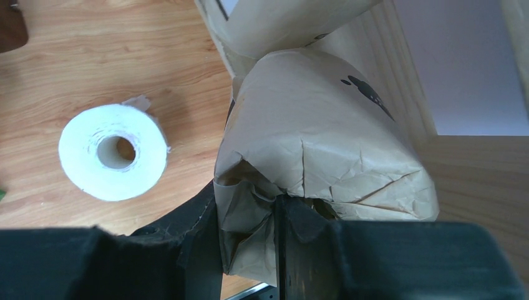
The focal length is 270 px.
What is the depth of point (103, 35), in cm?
38.9
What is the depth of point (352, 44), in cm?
26.9
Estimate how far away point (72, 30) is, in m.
0.377
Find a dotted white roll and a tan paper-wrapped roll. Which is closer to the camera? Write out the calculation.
Dotted white roll: pixel (115, 178), depth ≈ 30.0 cm
Tan paper-wrapped roll: pixel (314, 145), depth ≈ 9.5 cm
Depths: 9.5 < 30.0
Answer: tan paper-wrapped roll
